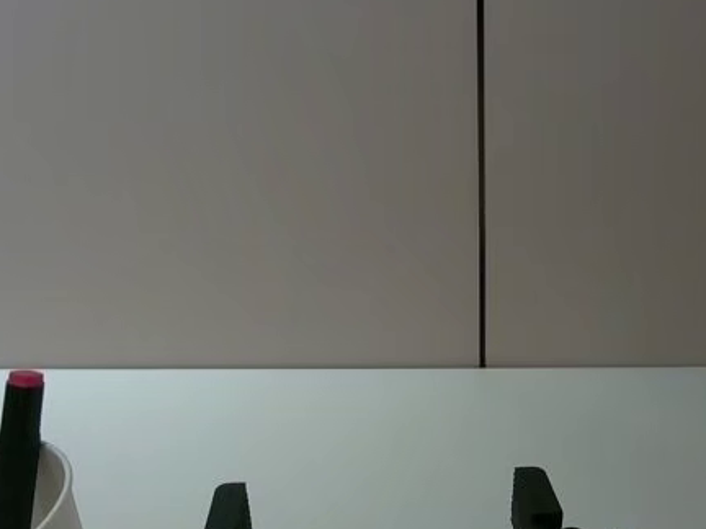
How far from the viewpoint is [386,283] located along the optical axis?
1.653ft

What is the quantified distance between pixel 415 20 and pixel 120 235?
280 millimetres

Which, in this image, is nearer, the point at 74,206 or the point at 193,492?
the point at 193,492

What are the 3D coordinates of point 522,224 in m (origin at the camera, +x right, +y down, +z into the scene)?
(0.122, -0.029, 0.464)

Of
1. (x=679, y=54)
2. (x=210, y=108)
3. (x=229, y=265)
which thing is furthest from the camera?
(x=229, y=265)

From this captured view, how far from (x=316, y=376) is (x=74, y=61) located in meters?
0.296

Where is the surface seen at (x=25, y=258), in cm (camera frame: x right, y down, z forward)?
(-27.3, -0.4, 54.1)

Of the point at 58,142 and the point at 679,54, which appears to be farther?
the point at 58,142

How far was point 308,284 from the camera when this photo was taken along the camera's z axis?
0.514 m

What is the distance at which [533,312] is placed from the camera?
497mm

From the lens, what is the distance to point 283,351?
0.548 meters

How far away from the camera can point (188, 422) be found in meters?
0.503

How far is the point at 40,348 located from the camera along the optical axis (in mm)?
585

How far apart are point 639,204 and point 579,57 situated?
0.112 metres

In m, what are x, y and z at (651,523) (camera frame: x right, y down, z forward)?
(0.184, 0.160, 0.381)

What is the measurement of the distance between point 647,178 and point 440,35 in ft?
0.559

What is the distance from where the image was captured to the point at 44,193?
50.9 centimetres

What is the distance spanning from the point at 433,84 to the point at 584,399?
10.12 inches

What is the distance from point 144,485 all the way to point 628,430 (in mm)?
345

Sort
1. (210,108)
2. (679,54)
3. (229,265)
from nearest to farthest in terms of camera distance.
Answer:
1. (679,54)
2. (210,108)
3. (229,265)

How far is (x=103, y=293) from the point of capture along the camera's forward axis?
1.793 feet

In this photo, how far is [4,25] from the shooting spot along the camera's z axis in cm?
45.1

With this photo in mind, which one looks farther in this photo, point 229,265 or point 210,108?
point 229,265
